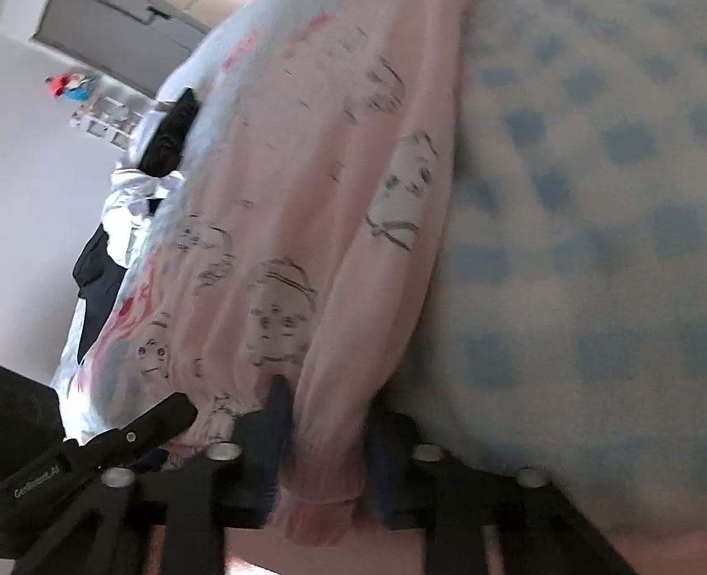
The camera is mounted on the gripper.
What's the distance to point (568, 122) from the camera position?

Close to 86 millimeters.

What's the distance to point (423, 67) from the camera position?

Close to 138 millimeters.

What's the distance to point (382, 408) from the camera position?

Close to 104 millimeters.

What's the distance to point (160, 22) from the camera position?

Close to 1712 millimeters.

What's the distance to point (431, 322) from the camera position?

Close to 104 millimeters.

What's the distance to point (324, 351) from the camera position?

Close to 111 millimeters.

